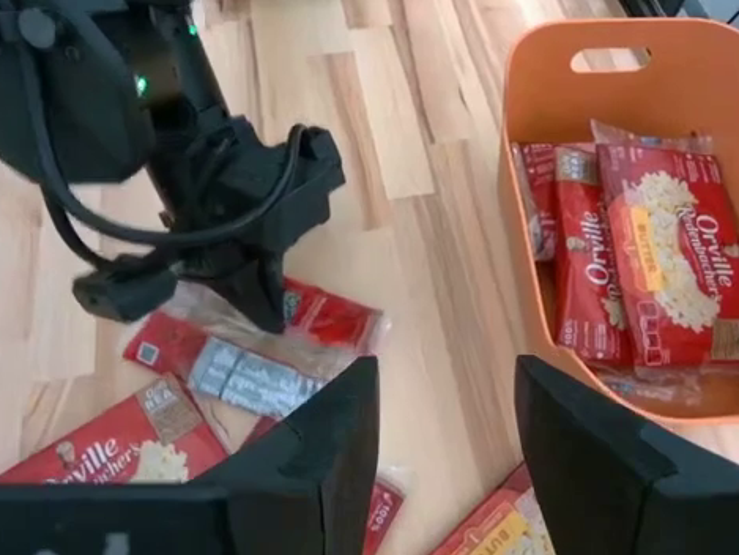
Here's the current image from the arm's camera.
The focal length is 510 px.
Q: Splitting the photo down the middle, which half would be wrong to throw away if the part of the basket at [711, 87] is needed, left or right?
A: Right
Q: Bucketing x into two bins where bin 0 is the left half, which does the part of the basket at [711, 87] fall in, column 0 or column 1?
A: Column 1
